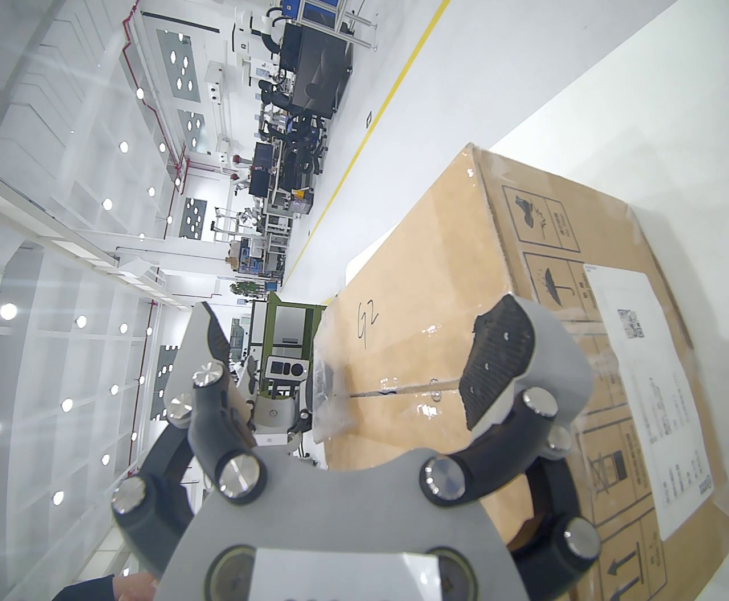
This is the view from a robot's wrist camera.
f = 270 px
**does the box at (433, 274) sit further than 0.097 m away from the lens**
Yes

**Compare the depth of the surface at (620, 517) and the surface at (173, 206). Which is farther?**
It's the surface at (173, 206).

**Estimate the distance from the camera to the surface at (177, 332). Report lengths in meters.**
6.24 m, roughly.

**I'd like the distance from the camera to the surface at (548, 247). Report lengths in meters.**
0.13 m, roughly.

